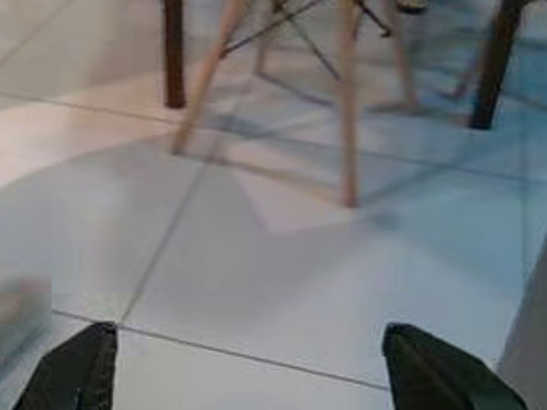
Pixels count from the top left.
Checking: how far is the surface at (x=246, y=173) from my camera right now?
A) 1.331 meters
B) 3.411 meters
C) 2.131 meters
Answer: A
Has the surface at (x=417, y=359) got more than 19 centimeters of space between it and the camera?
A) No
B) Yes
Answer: A
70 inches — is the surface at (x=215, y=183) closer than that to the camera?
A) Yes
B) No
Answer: A
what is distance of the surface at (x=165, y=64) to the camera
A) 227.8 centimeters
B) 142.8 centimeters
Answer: B
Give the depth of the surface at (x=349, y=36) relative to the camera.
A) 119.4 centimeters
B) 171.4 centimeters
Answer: A
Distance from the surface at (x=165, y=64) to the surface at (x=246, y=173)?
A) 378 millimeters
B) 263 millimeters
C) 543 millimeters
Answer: B
